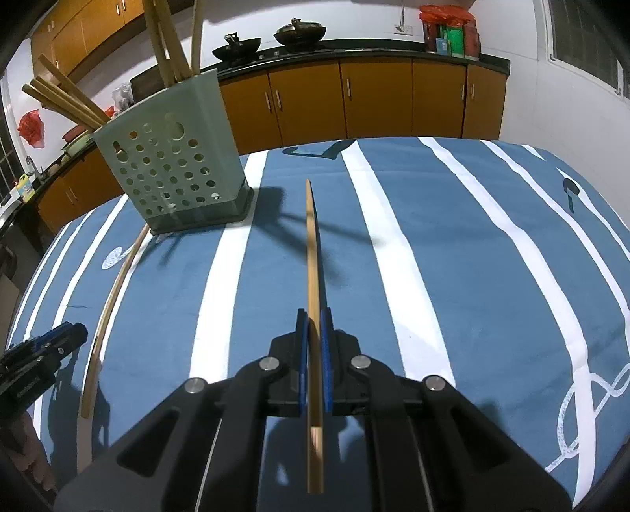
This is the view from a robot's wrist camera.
- Report the depth value at point (327, 441). (Unit: cm) Round it.
- 10 centimetres
- how far is it point (327, 441) to point (422, 283)
(Unit: cm) Round it.
- 12 centimetres
- Say which is more distant from the camera: point (514, 191) or point (300, 295).
- point (514, 191)
- Which one is more in the foreground, point (235, 366) or point (404, 119)?
- point (235, 366)
